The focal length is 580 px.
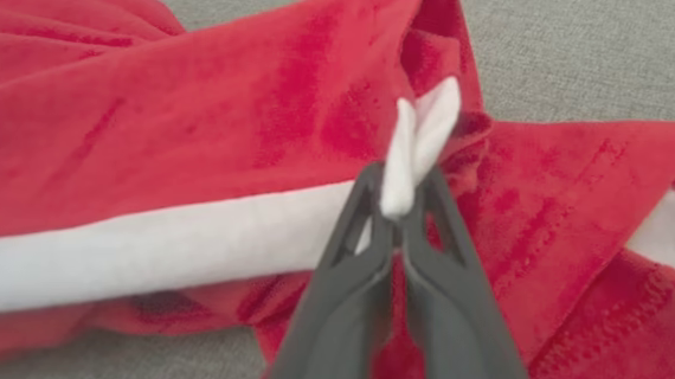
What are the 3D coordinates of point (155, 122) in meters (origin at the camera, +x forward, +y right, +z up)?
(0.134, -0.039, 0.015)

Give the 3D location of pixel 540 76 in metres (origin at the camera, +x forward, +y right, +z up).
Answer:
(0.191, 0.070, 0.039)

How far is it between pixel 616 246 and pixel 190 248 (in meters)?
0.082

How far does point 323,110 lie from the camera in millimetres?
128

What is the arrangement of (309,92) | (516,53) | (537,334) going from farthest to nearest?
1. (516,53)
2. (309,92)
3. (537,334)

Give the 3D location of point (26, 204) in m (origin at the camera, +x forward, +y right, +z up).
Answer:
(0.129, -0.063, -0.003)

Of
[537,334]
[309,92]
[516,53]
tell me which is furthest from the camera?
[516,53]

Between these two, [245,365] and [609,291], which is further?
[245,365]

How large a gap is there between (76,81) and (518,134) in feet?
0.346

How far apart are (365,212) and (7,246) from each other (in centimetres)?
7.3

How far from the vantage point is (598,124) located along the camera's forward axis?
0.430ft

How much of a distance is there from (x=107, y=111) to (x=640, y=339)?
12.2 cm

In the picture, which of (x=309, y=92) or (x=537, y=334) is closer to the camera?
(x=537, y=334)

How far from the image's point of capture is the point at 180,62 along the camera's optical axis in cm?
14.1

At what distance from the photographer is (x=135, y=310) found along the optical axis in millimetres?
128

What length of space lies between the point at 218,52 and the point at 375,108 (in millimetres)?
45

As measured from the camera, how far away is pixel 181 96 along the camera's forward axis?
138mm

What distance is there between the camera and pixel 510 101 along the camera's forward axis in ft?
0.602

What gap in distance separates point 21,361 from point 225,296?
0.060 meters

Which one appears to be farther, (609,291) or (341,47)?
(341,47)

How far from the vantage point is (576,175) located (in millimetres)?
121

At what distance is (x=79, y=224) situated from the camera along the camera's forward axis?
0.122 m

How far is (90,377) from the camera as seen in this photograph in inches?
5.52
